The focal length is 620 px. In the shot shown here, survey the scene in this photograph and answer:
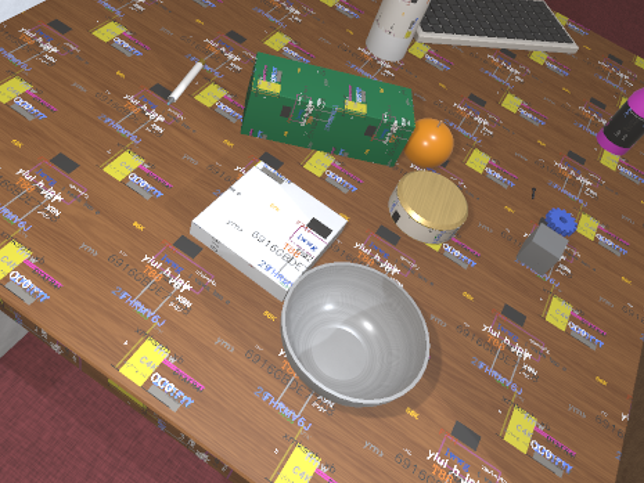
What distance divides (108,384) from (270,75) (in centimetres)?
36.7

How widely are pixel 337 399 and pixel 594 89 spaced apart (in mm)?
742

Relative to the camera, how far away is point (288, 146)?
72.3 centimetres

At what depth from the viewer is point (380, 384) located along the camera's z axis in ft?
1.845

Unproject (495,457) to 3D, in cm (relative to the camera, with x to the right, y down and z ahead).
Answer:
(15.5, 19.3, 57.0)

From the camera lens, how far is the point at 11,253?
544mm

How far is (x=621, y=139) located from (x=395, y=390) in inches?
22.07

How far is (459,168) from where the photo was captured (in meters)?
0.786

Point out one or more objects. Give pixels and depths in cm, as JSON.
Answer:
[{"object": "cube", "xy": [542, 249], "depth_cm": 69.5}, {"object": "gear", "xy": [561, 222], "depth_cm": 76.8}, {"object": "keyboard", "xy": [492, 22], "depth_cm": 99.0}, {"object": "box", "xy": [267, 229], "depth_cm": 61.4}]

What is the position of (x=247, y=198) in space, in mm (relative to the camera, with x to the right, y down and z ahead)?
(-77, -44, 629)

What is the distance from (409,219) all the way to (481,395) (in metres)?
0.193

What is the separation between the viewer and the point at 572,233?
0.765 metres

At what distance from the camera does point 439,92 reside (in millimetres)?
870

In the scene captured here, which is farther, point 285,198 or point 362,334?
point 285,198

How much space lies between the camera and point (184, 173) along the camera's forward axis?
654mm

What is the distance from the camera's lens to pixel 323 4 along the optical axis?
917 millimetres
